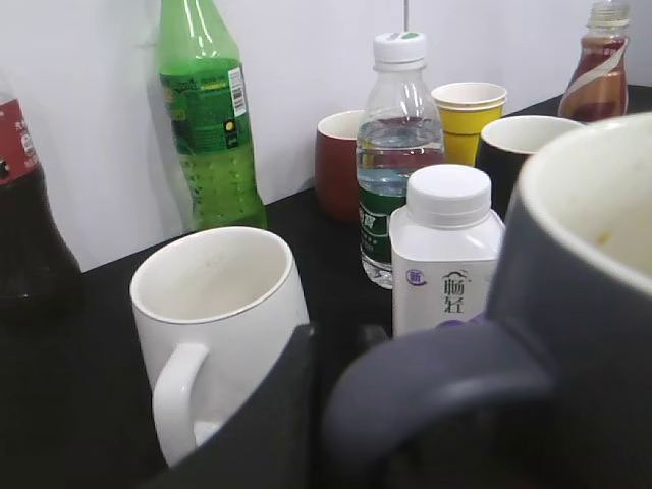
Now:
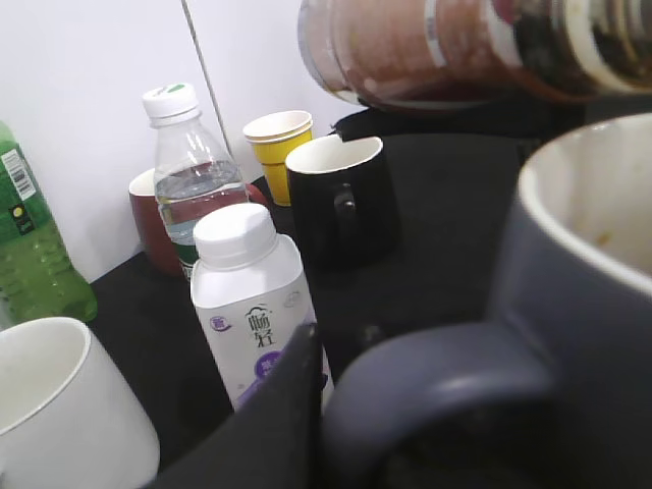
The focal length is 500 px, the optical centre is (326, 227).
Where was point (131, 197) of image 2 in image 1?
[319, 135]
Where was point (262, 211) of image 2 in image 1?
[484, 178]
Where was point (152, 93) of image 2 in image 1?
[385, 36]
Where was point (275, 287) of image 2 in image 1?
[481, 258]
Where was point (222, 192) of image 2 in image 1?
[422, 149]
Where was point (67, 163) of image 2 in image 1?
[268, 91]
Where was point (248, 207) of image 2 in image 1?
[468, 170]
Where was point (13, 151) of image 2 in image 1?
[238, 69]
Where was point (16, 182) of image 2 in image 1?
[234, 99]
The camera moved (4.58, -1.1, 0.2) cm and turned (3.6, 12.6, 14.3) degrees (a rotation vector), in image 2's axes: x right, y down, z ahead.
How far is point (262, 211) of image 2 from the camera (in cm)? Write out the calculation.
Same point in image 1: (484, 178)
Lens distortion: small
Without the rotation = (484, 178) rotated by (-3.6, -12.6, -14.3) degrees = (358, 188)
Parallax in x = 358 - 262 = 96 px
Pixels from centre = 358 - 326 = 32 px
Depth = (focal length × move right - pixels from centre × move ahead) / parallax = (500 × 4.58 - 32 × 0.2) / 96 = (2290 - 6.4) / 96 = 2283.6 / 96 = 23.8 cm
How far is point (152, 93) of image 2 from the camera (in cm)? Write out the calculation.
Same point in image 1: (385, 36)
Lens distortion: small
Without the rotation = (385, 36) rotated by (-3.6, -12.6, -14.3) degrees = (231, 75)
Parallax in x = 231 - 152 = 79 px
Pixels from centre = 231 - 326 = -95 px
Depth = (focal length × move right - pixels from centre × move ahead) / parallax = (500 × 4.58 - (-95) × 0.2) / 79 = (2290 - (-19)) / 79 = 2309 / 79 = 29.2 cm
